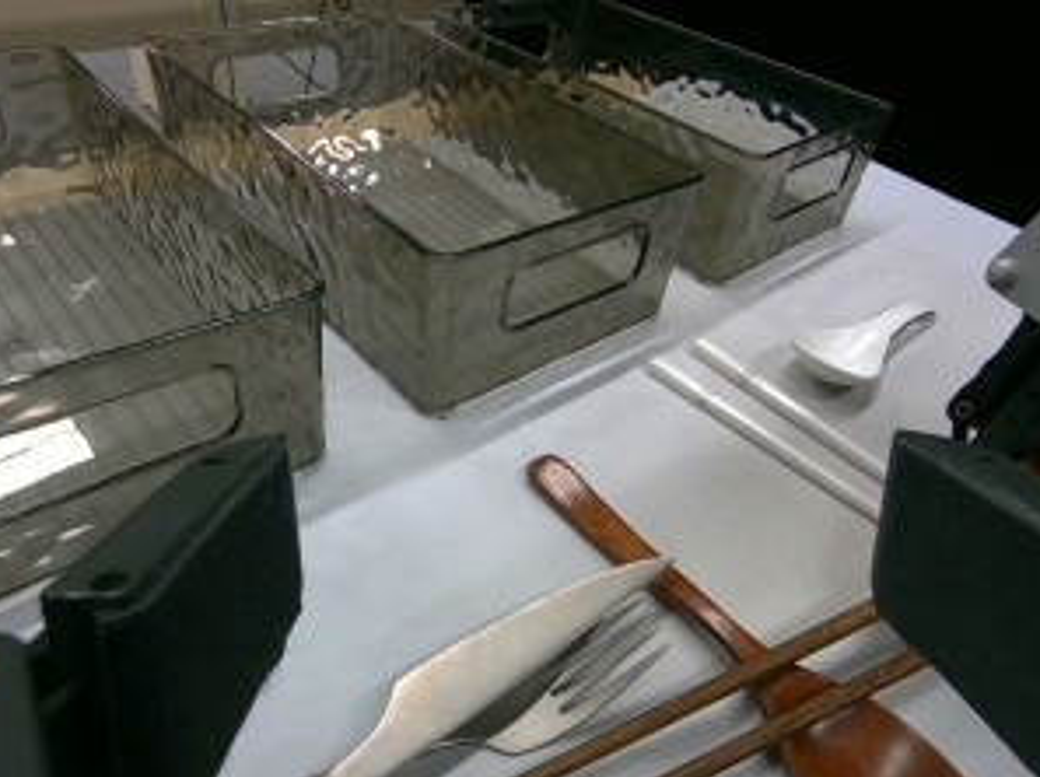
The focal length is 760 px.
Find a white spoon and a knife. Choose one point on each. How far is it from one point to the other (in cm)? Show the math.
White spoon: pixel (842, 351), depth ≈ 36.7 cm
Knife: pixel (460, 680), depth ≈ 21.4 cm
Offset in the image plane ≈ 20.2 cm
Depth offset = 36.7 − 21.4 = 15.3 cm
Distance = √(offset in the image plane² + depth offset²) = √(20.2² + 15.3²) = 25.3 cm
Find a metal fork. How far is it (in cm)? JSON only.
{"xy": [576, 680], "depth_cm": 23.1}
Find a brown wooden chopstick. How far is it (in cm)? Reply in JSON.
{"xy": [842, 621], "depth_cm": 23.4}
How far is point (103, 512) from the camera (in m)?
0.23
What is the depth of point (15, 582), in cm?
22.8
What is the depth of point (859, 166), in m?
0.46
